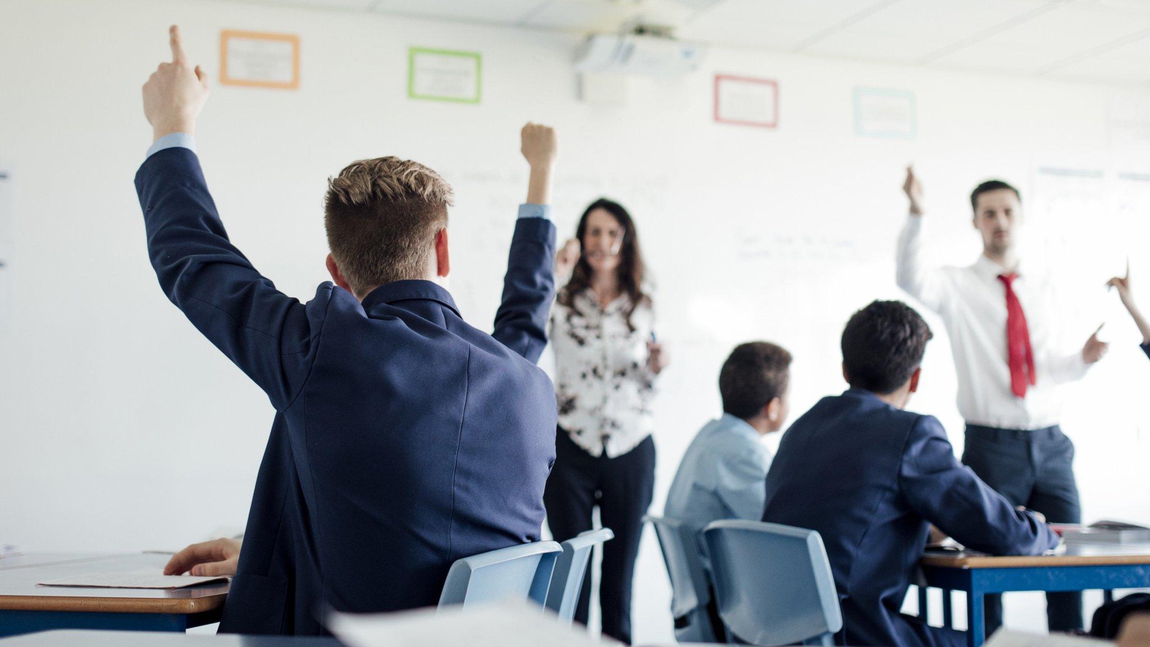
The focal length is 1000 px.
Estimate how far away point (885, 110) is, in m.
4.715
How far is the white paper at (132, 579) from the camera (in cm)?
144.6
